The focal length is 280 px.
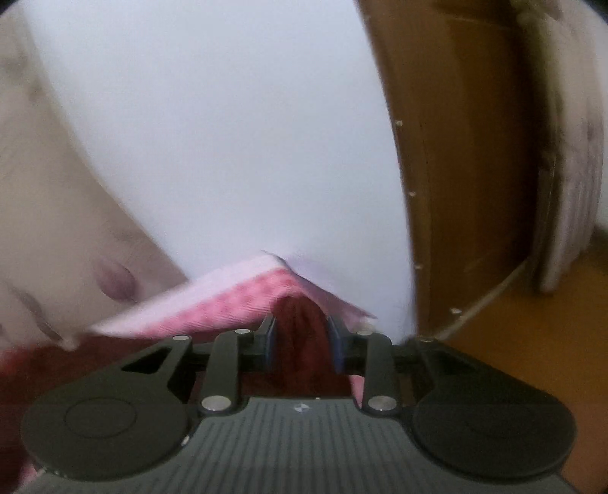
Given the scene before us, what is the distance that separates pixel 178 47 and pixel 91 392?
30.7cm

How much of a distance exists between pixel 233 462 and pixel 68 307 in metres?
0.377

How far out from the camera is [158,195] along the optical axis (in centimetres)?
27.7

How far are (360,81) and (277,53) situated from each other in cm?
10.6

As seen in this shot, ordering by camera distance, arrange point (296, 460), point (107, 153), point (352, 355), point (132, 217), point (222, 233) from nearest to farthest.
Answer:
point (296, 460) < point (352, 355) < point (107, 153) < point (132, 217) < point (222, 233)

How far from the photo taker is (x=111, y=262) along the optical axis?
0.284 metres

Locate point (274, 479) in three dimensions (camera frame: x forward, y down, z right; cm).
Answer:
(3.6, 3.7, -0.5)

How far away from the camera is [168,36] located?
0.201 metres

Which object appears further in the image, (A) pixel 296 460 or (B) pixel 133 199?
(B) pixel 133 199

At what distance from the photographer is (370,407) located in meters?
0.056

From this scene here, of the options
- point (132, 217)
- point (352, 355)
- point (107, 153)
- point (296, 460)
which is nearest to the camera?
point (296, 460)

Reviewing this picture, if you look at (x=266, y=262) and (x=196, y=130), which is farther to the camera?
(x=266, y=262)

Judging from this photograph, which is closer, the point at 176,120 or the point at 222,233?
the point at 176,120

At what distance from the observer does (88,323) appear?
0.295 metres

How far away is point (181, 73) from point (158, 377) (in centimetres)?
28.8

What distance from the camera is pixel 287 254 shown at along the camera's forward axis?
1.199ft

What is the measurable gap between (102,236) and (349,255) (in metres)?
0.324

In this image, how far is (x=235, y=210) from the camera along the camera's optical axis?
31.7cm

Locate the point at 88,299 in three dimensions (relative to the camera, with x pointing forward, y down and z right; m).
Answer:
(0.285, 0.055, -0.277)

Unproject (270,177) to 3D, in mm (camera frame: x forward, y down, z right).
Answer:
(313, -90, -38)

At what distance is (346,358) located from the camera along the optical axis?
0.088 m

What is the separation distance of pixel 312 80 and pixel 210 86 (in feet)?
0.372

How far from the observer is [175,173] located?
27.4cm
